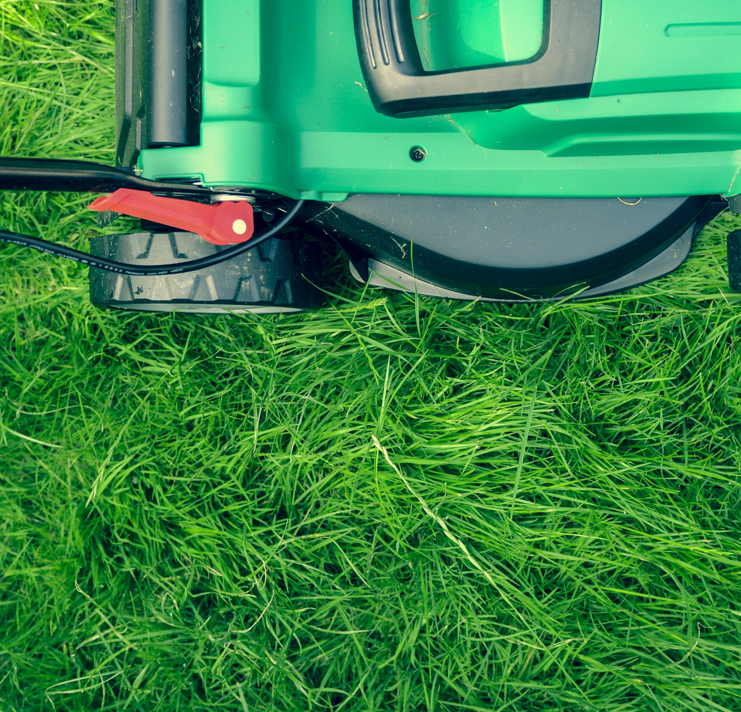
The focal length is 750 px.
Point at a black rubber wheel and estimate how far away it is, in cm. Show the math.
Location: (214, 285)
Opposite edges: (90, 272), (321, 278)
Apparent span = sqrt((321 - 90)^2 + (278 - 272)^2) = 231 px
Real span ≈ 16.3 cm
Depth = focal length * real span / apparent span = 750 * 16.3 / 231 = 52.9 cm
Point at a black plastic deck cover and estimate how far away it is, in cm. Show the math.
Location: (511, 239)
Opposite edges: (304, 215), (674, 239)
Apparent span = sqrt((674 - 304)^2 + (239 - 215)^2) = 371 px
Real span ≈ 25.1 cm
Depth = focal length * real span / apparent span = 750 * 25.1 / 371 = 50.7 cm
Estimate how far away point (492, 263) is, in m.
0.510
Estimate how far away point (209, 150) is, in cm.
45.8
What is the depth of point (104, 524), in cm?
61.9
